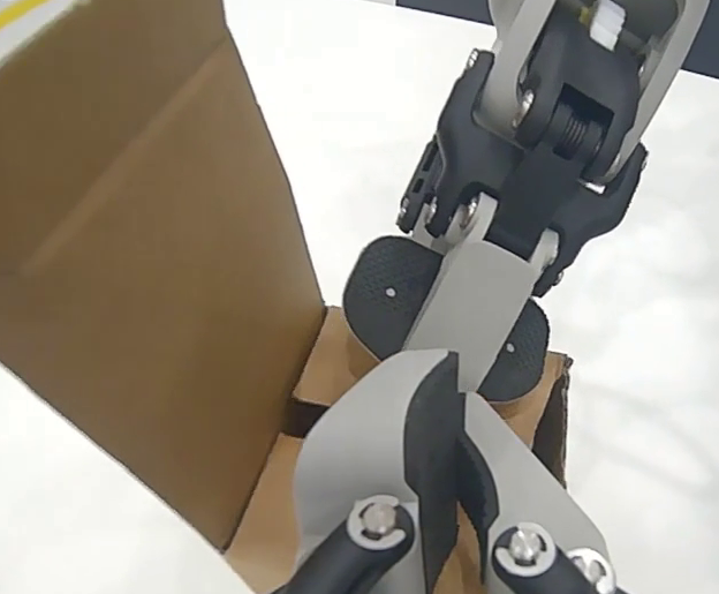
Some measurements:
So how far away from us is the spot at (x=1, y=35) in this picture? 202.1 centimetres
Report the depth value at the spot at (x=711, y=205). 34.5 centimetres
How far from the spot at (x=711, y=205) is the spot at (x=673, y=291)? 9.3 centimetres
